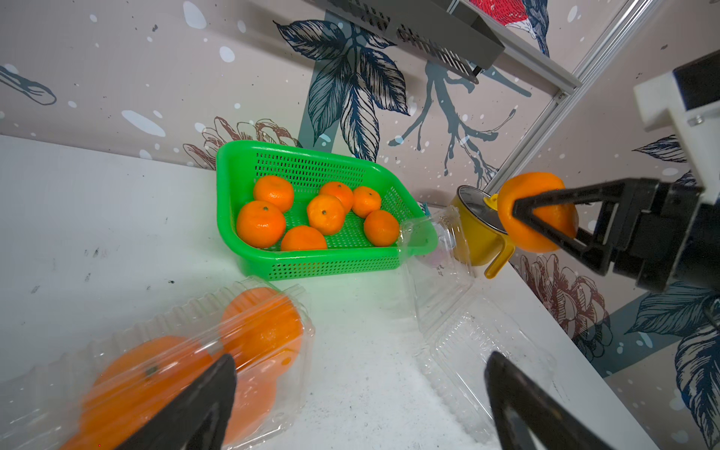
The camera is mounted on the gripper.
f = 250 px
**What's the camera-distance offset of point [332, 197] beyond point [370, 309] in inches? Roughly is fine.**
3 inches.

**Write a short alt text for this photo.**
A robot's wrist view of a white table with a green basket of oranges, clear plastic containers and another robot gripper holding an orange.

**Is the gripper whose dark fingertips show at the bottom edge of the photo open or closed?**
It is open, with a wide gap between its two fingertips.

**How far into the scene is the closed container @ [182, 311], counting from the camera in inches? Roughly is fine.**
12 inches.

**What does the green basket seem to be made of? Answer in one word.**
Plastic

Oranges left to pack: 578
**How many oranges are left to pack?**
There are 578 oranges left to pack.

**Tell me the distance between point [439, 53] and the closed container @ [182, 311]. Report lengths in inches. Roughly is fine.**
20 inches.

